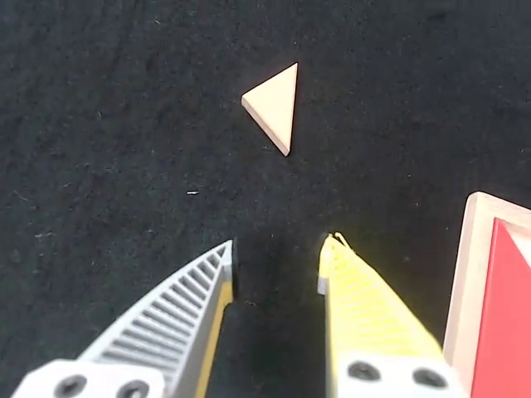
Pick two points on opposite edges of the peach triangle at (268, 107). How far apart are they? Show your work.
Actual span ≈ 2.5 cm
Opposite edges: (242, 105), (294, 110)
Span in the image = sqrt((294 - 242)^2 + (110 - 105)^2) = 52 px
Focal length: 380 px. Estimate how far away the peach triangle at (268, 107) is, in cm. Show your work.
Depth = focal length * actual span / span in the image = 380 * 2.5 / 52 = 18.3 cm
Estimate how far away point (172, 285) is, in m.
0.107
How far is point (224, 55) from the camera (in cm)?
19.2
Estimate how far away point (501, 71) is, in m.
0.210
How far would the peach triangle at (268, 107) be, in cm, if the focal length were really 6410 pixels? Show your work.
Depth = focal length * actual span / span in the image = 6410 * 2.5 / 52 = 308.2 cm
